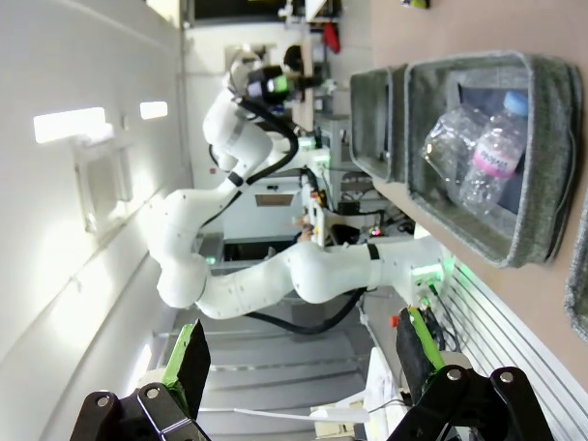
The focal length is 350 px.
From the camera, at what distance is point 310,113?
2216 mm

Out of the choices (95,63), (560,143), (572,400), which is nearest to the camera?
(560,143)

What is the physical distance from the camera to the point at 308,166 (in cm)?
236.5

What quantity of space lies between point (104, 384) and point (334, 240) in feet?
7.259

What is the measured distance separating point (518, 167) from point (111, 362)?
3098 millimetres

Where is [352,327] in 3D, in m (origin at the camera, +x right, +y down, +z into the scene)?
(0.748, 1.356, 4.319)

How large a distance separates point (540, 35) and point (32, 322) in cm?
244.4

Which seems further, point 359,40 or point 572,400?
point 359,40

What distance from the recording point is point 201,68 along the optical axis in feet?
18.039

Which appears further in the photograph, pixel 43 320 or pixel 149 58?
pixel 149 58

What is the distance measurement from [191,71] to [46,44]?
388.4cm

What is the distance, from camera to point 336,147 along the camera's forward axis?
2069mm

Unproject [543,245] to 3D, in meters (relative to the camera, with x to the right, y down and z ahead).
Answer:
(0.257, 0.023, 0.299)

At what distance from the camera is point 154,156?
13.801 ft

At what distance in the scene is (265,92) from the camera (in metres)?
0.689

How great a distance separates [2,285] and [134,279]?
73.09 inches

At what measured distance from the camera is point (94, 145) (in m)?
2.624

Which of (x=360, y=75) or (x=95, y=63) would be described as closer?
(x=360, y=75)

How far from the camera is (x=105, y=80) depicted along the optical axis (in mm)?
2871

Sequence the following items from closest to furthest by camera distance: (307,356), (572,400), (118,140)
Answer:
(572,400) < (118,140) < (307,356)

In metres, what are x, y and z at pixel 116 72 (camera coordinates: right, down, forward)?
(-1.821, -1.548, 3.104)

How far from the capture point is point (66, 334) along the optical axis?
197.1 centimetres

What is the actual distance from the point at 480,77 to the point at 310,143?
2.032 m
